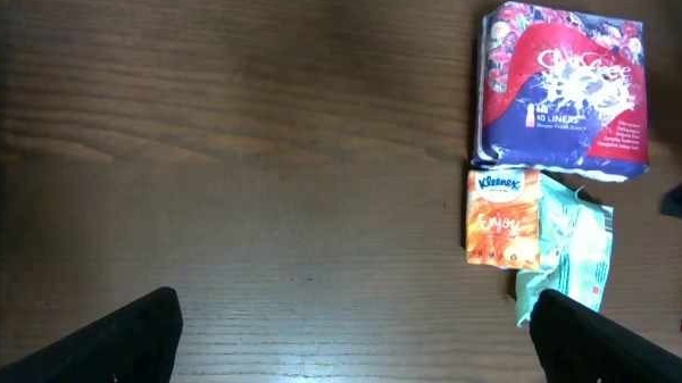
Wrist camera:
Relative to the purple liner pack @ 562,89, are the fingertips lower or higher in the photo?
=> lower
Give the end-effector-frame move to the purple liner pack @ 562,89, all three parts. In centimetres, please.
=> 15.0 centimeters right, 1.4 centimeters up and 19.6 centimeters forward
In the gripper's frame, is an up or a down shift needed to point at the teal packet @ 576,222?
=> down
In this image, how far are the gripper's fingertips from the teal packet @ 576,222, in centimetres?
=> 25.8 centimeters
